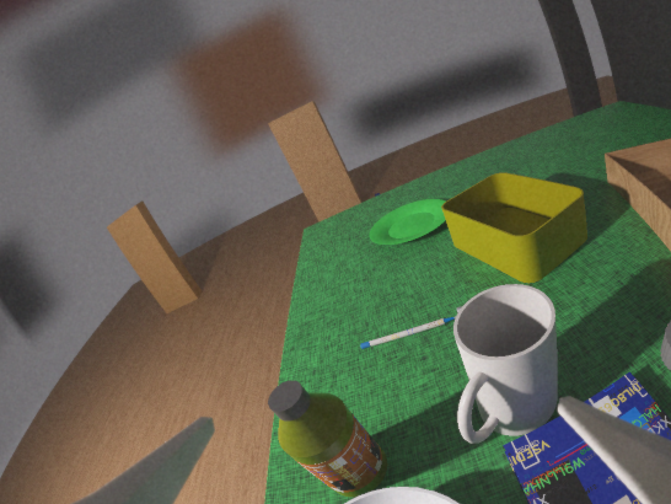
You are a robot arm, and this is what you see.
How far does the camera sit from the bin at column 517, row 215? Answer in inches.

about 20.7 inches

How much farther than the pen at column 406, row 332 is the plate at column 408, row 221 from the camera? Answer in inches.

about 11.1 inches

Relative to the camera, is pixel column 409, row 413 nearer than the book at column 585, row 484?

no

What's the depth to the bottle at column 327, row 439? Answer in inches.

about 8.9 inches

Work out how far the mug at column 514, row 378 is from the camera's viewpoint. Answer in inches.

about 7.9 inches

Please verify whether the lens is less than 10 inches from pixel column 344, row 257.

no

Pixel column 113, row 470 and pixel column 205, row 472: which of them is farther from the lens?

pixel column 113, row 470

Please tell me the depth of pixel column 391, row 386 as seen from the camera. Answer in inches.

about 14.3 inches

